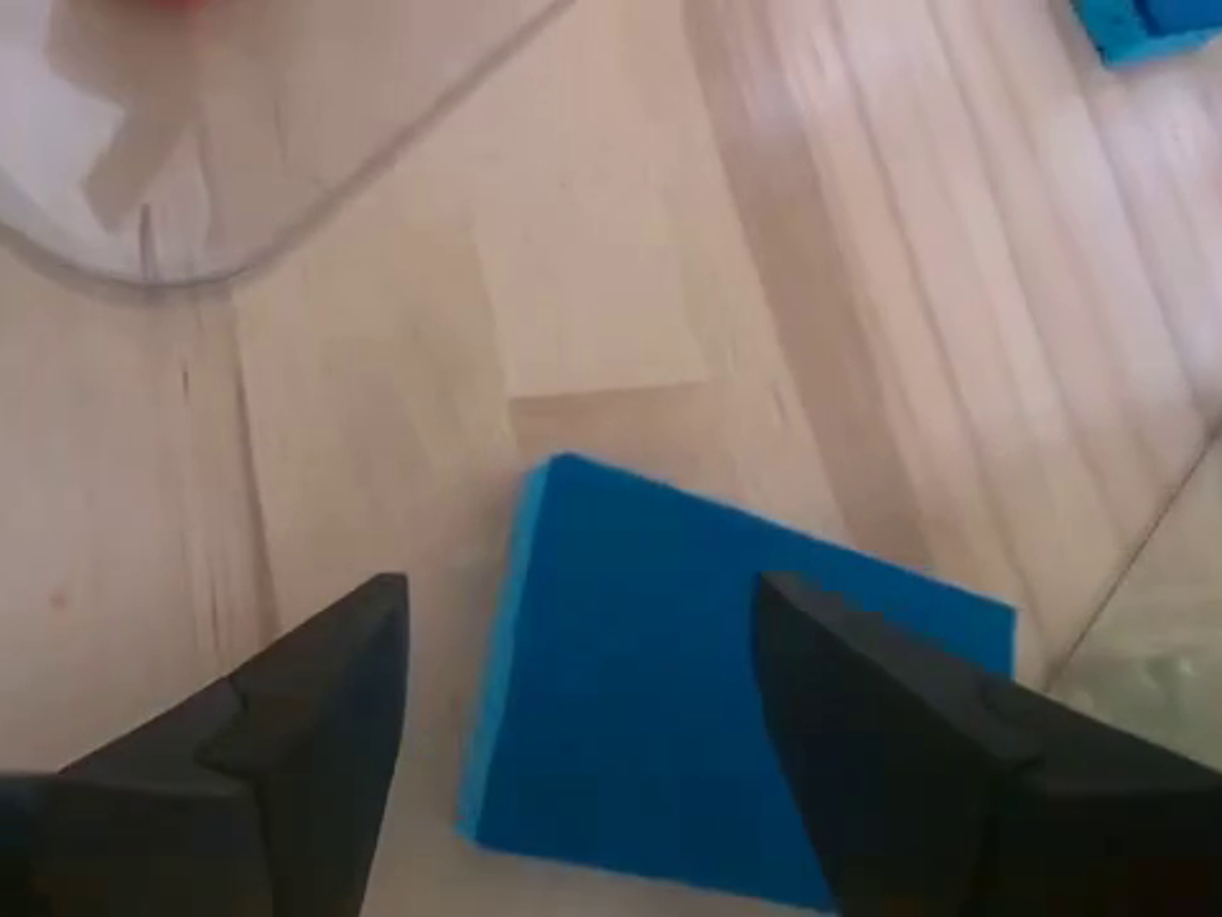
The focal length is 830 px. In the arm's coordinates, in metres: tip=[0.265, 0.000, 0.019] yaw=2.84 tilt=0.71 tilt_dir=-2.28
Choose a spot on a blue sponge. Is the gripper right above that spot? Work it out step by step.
Blue sponge: pixel (627, 780)
Spot straight below the gripper: (524, 621)
Gap right in the image ≈ 0.017 m
Gap up in the image ≈ -0.025 m
Image right, in the arm's axes = (cos(yaw), sin(yaw)) = (cos(2.84), sin(2.84)) = (-0.955, 0.297)
Image up, in the arm's axes = (-sin(yaw), cos(yaw)) = (-0.297, -0.955)
Move = gap right * image right + gap up * image up = 0.017 * (-0.955, 0.297) + (-0.025) * (-0.297, -0.955) = (-0.009, 0.029) m
New position = tip + move = (0.265, 0.000) + (-0.009, 0.029) = (0.256, 0.029) m
Length of the move = sqrt((-0.009)^2 + 0.029^2) = 0.030 m
Lined up (within 0.02 m)? 0.030 >= 0.02, so no
